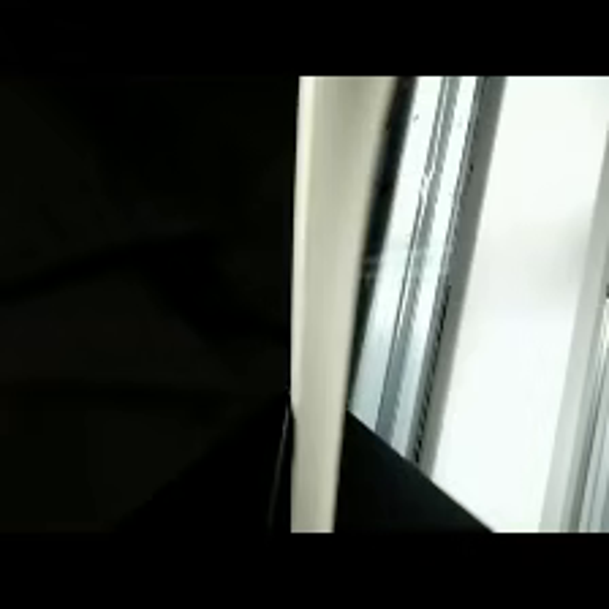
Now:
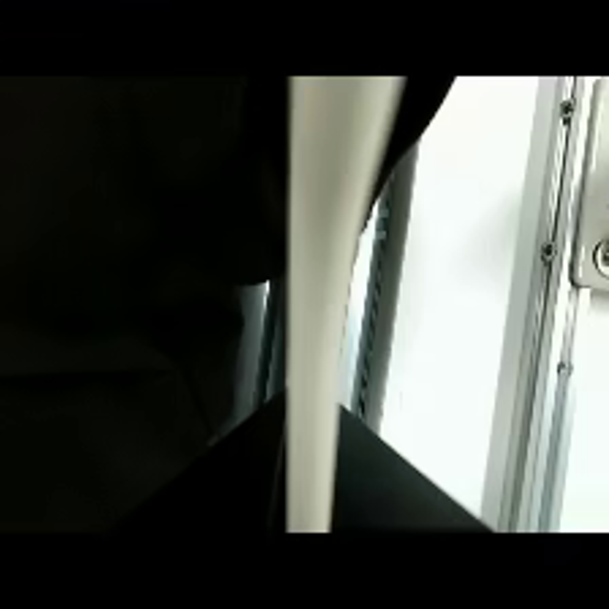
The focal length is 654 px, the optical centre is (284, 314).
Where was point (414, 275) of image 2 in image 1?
[475, 312]
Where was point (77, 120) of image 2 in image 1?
[169, 163]
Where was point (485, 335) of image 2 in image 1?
[546, 373]
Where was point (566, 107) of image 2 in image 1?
out of view
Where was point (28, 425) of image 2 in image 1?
[112, 431]
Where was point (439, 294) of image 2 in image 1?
[499, 331]
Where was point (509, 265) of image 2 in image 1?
[573, 305]
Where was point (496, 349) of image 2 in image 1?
[557, 387]
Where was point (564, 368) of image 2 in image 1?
out of view
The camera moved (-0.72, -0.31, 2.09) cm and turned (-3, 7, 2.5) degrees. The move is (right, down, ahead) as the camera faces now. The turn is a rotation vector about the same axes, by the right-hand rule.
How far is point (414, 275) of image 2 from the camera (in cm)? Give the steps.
In image 1: (475, 312)
Lens distortion: small
Without the rotation = (475, 312) rotated by (3, -7, -2.5) degrees = (390, 272)
Parallax in x = 390 - 414 = -24 px
Pixels from centre = 390 - 284 = 106 px
Depth = (focal length · move right - pixels from centre · move ahead) / parallax = (654 · (-0.72) - 106 · 2.09) / (-24) = (-470.88 - 221.54) / (-24) = -692.42 / (-24) = 28.9 cm
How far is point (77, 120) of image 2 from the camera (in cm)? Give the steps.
In image 1: (169, 163)
Lens distortion: small
Without the rotation = (169, 163) rotated by (3, -7, -2.5) degrees = (75, 128)
Parallax in y = 128 - 120 = 8 px, too small to triangulate
Depth by eye ≈ 24.3 cm
